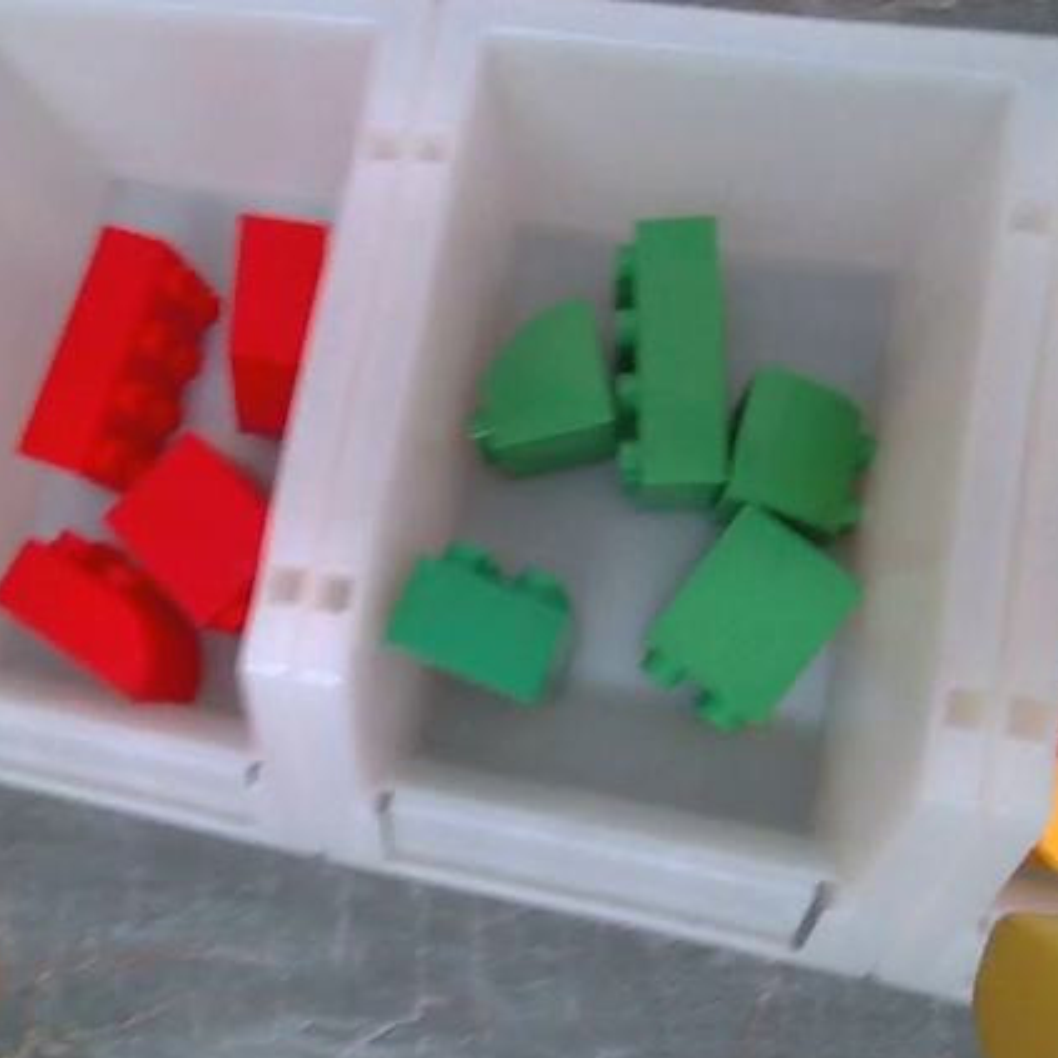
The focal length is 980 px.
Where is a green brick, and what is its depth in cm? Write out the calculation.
Location: (544, 418)
Edges: (523, 325), (551, 468)
Apparent span = sqrt((551 - 523)^2 + (468 - 325)^2) = 146 px
Physical span ≈ 3.5 cm
Distance from the camera = focal length * physical span / apparent span = 980 * 3.5 / 146 = 23.5 cm
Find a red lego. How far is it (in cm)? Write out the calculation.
Location: (128, 356)
Edges: (83, 474), (170, 248)
Apparent span = sqrt((170 - 83)^2 + (474 - 248)^2) = 242 px
Physical span ≈ 6.1 cm
Distance from the camera = focal length * physical span / apparent span = 980 * 6.1 / 242 = 24.7 cm
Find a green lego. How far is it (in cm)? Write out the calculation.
Location: (751, 619)
Edges: (698, 686), (809, 543)
Apparent span = sqrt((809 - 698)^2 + (686 - 543)^2) = 181 px
Physical span ≈ 3.9 cm
Distance from the camera = focal length * physical span / apparent span = 980 * 3.9 / 181 = 21.1 cm
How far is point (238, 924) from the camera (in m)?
0.25
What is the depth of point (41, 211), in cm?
24.4
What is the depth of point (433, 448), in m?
0.21
